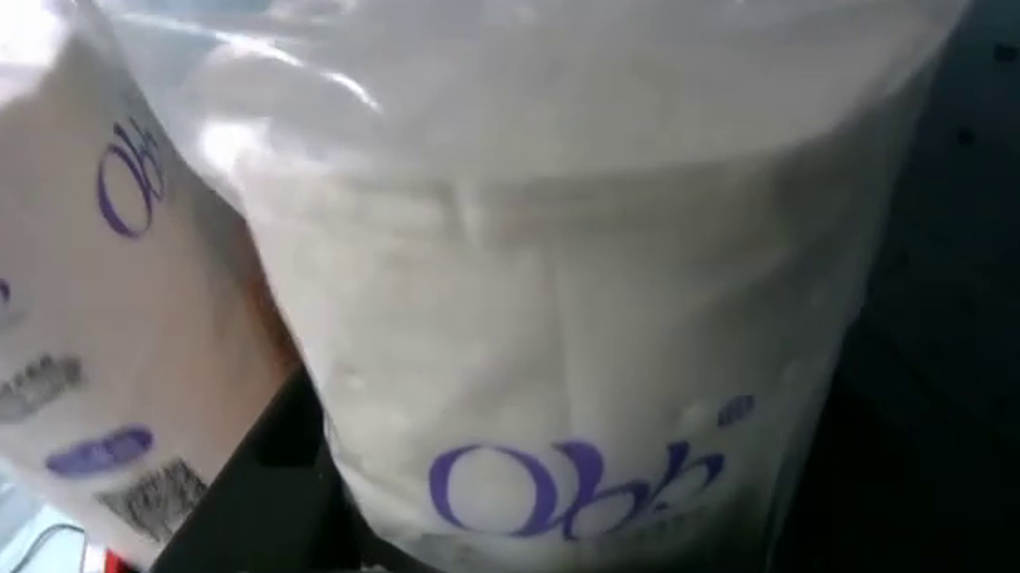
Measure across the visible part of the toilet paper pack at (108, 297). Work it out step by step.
Real size ≈ 14.2 cm
Endpoints: (108, 52), (108, 542)
Apparent size = 542 - 52 = 490 px
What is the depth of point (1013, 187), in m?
0.17
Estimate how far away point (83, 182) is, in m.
0.13
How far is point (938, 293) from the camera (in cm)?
20.5
